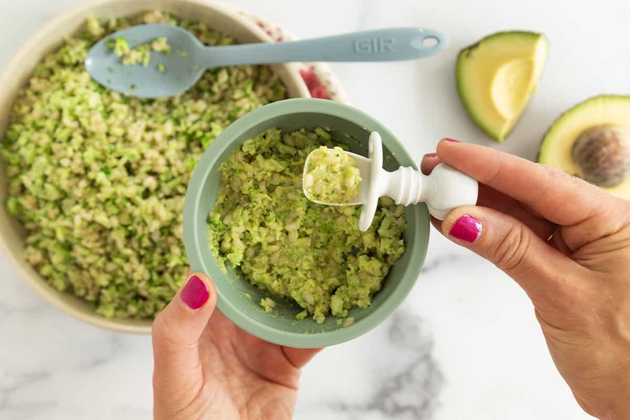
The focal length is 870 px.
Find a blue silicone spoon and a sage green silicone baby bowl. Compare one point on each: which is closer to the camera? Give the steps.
Blue silicone spoon: pixel (254, 53), depth ≈ 48.0 cm
Sage green silicone baby bowl: pixel (248, 293), depth ≈ 41.9 cm
Depths: 41.9 < 48.0
Answer: sage green silicone baby bowl
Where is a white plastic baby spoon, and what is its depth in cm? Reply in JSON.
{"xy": [406, 186], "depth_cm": 37.5}
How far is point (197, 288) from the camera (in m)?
0.39
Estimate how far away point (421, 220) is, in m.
0.39
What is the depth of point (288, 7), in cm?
53.6
